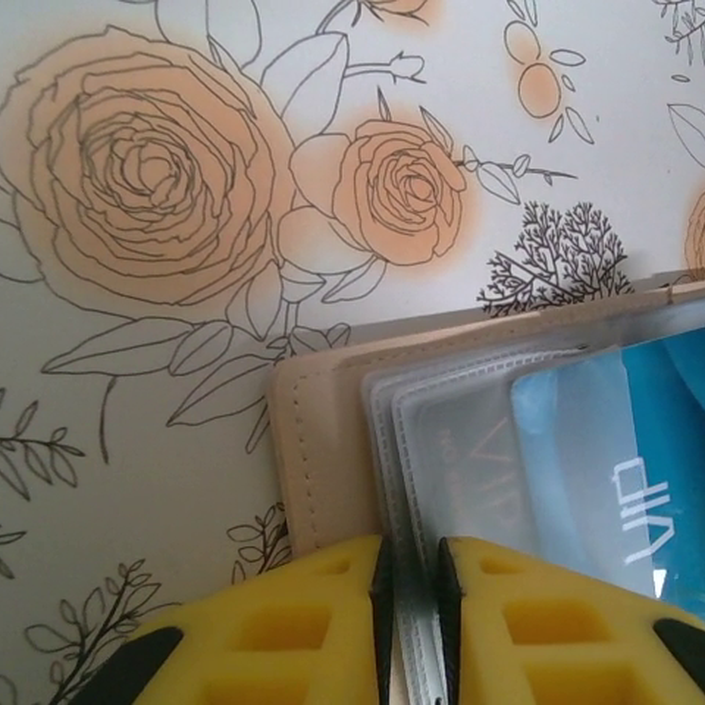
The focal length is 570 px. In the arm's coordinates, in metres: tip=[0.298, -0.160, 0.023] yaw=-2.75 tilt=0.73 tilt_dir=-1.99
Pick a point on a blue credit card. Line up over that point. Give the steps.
Blue credit card: at (667, 442)
Where the gripper would land: (409, 558)
Offset right in the image ≈ 0.054 m
Offset up in the image ≈ 0.016 m
Image right, in the arm's axes = (cos(yaw), sin(yaw)) = (cos(-2.75), sin(-2.75)) = (-0.924, -0.382)
Image up, in the arm's axes = (-sin(yaw), cos(yaw)) = (0.382, -0.924)
Move = offset right · image right + offset up · image up = 0.054 · (-0.924, -0.382) + 0.016 · (0.382, -0.924) = (-0.044, -0.035) m
Goal = tip + move = (0.298, -0.160) + (-0.044, -0.035) = (0.254, -0.195) m
Distance to move = √((-0.044)² + (-0.035)²) = 0.056 m
Lined up already (within 0.02 m)? 0.056 ≥ 0.02, so no
